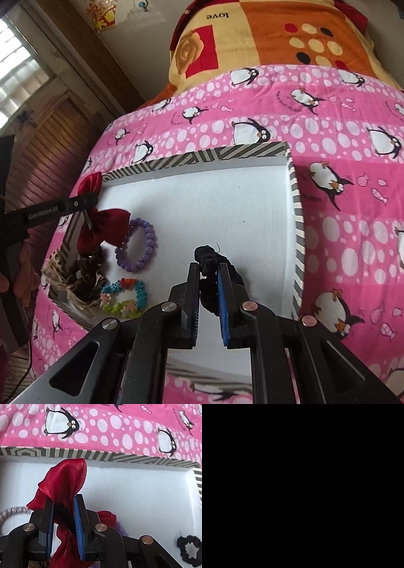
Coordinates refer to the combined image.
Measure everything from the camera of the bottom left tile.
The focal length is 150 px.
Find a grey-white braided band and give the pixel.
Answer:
(6, 519)

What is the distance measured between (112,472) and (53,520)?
0.132 metres

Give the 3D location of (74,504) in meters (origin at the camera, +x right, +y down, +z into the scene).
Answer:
(-0.019, 0.014, 0.111)

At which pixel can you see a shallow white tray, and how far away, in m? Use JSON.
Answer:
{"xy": [114, 479], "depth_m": 0.208}

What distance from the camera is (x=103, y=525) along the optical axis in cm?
9.2

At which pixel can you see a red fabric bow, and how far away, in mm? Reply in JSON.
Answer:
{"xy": [65, 479], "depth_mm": 114}

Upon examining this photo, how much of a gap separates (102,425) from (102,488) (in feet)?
0.316

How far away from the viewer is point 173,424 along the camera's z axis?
27.5 centimetres

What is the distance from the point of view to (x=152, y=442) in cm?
24.9

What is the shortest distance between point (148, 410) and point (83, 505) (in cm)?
24.2

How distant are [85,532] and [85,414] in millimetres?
192

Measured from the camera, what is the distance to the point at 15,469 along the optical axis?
0.164 metres

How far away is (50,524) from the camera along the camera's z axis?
83 millimetres

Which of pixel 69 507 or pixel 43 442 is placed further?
pixel 43 442

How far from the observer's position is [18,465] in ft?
0.545

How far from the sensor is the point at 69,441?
0.202m

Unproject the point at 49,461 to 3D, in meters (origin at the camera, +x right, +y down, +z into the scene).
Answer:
(-0.062, -0.029, 0.176)

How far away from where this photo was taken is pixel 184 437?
11.04 inches

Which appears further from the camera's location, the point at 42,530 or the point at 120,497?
the point at 120,497

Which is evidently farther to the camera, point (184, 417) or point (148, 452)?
point (184, 417)
